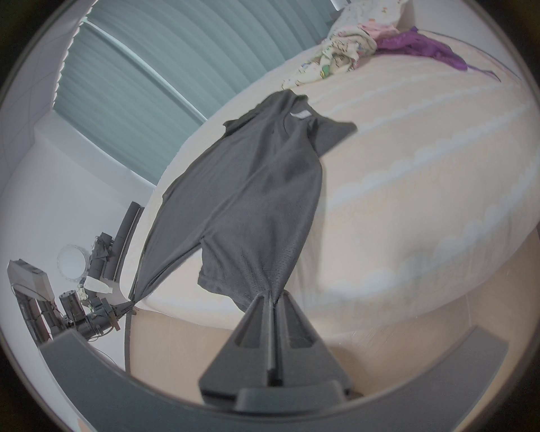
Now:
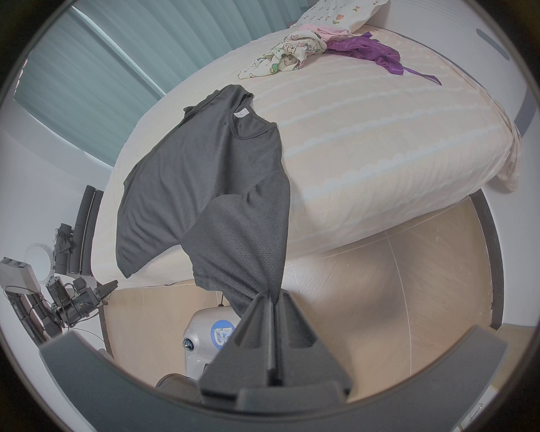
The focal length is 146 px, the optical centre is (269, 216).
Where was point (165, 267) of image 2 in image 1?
[186, 317]
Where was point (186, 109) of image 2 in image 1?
[226, 123]
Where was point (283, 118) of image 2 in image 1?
[363, 120]
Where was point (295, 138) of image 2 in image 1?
[395, 145]
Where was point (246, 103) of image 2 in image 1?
[300, 105]
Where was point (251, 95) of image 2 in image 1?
[305, 97]
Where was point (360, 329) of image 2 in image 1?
out of view
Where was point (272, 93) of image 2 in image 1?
[333, 94]
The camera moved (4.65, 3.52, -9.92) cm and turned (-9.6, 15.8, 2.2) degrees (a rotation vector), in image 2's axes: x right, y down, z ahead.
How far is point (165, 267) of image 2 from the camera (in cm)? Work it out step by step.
Same point in image 1: (186, 317)
Lens distortion: too large to triangulate
Depth by eye: about 28.5 cm
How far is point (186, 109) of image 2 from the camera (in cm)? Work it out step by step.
Same point in image 1: (226, 123)
Lens distortion: too large to triangulate
Depth by eye: about 38.3 cm
